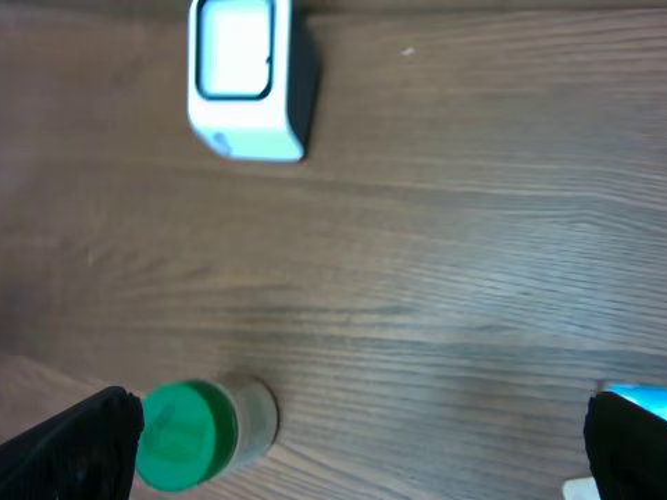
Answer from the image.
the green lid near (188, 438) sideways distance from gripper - Left: 4.5 inches
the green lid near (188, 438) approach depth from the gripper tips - 5.2 inches
